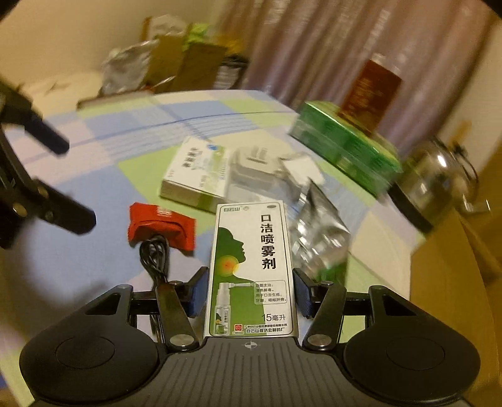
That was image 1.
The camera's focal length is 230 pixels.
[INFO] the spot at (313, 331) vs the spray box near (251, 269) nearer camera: spot at (313, 331)
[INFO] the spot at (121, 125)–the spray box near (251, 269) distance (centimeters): 29.5
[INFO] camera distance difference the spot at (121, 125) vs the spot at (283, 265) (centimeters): 15.2
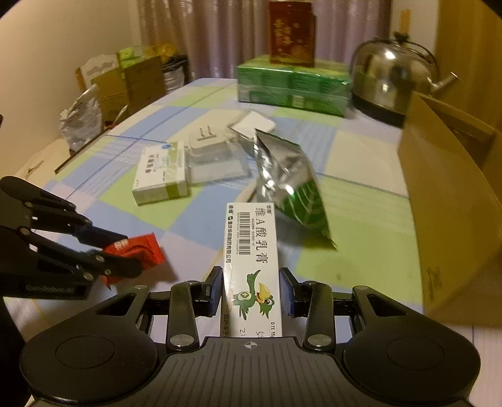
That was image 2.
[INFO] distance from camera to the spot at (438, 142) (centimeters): 19.3
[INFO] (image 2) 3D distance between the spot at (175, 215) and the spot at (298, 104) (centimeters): 38.6
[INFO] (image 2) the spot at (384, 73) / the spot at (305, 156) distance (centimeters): 39.1
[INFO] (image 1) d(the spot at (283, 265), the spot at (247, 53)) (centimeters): 175.2
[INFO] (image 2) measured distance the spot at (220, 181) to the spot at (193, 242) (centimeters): 10.6
